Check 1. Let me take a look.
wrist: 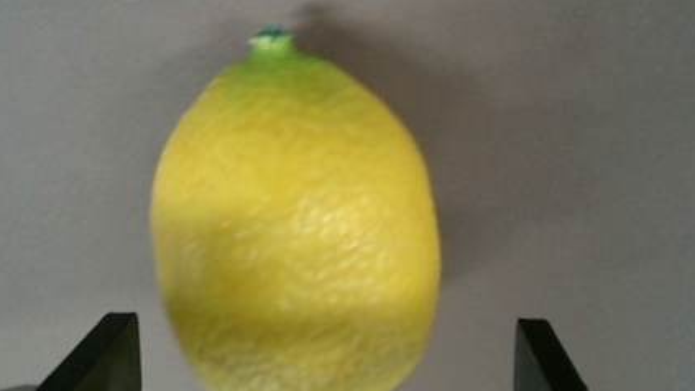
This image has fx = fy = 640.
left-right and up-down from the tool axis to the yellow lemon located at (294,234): left by 3 mm, up by 44 mm
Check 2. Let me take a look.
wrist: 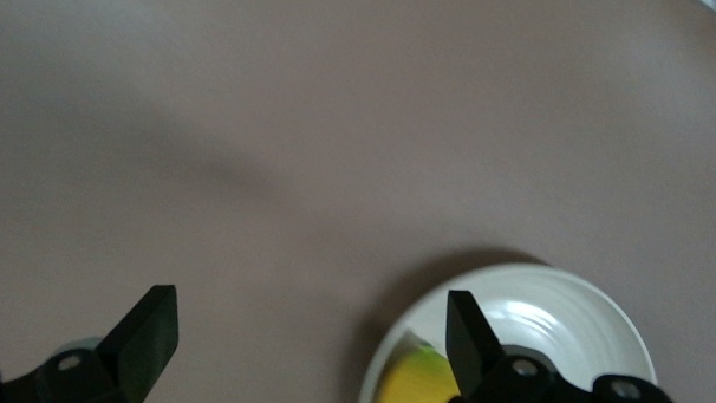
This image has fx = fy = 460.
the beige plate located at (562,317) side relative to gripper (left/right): right
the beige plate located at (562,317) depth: 273 mm
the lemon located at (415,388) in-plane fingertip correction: right by 50 mm, down by 80 mm
